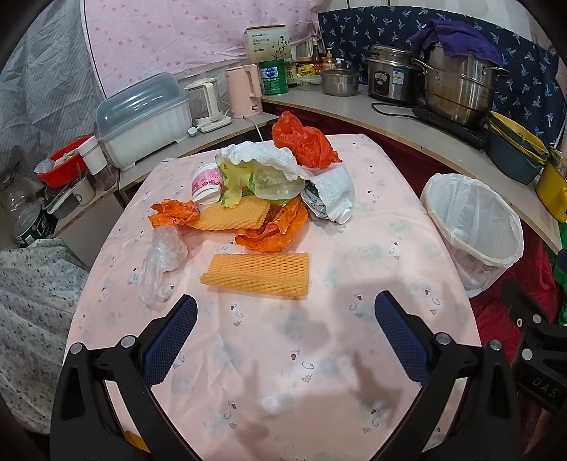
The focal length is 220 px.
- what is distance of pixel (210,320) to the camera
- about 24.9 cm
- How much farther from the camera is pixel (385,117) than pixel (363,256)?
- about 31.5 cm
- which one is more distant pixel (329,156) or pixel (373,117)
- pixel (373,117)
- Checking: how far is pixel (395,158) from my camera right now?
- about 62.4 cm
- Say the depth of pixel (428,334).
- about 6.6 cm
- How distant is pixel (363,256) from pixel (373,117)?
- about 53.1 cm
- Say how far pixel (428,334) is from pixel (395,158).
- about 69.5 cm
